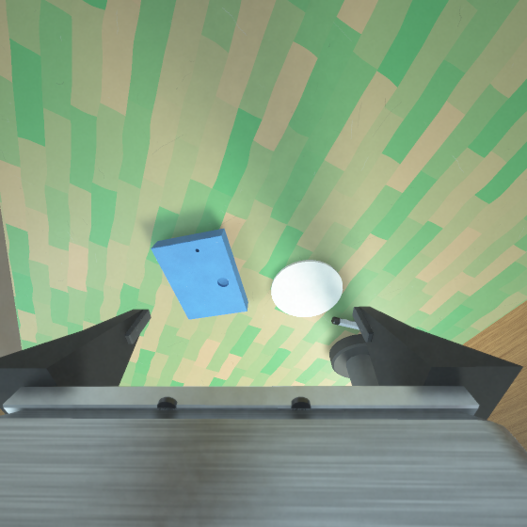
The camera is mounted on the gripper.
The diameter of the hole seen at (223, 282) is 1.4 centimeters.
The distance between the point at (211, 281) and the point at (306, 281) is 12.1 centimeters.
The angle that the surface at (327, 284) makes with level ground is 0°.
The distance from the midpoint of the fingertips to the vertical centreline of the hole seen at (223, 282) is 10.5 centimeters.
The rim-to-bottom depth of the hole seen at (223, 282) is 0.4 centimeters.
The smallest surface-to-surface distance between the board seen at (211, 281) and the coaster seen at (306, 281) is 3.5 centimeters.
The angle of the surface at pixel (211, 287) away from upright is 90°.
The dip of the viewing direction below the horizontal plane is 58°.
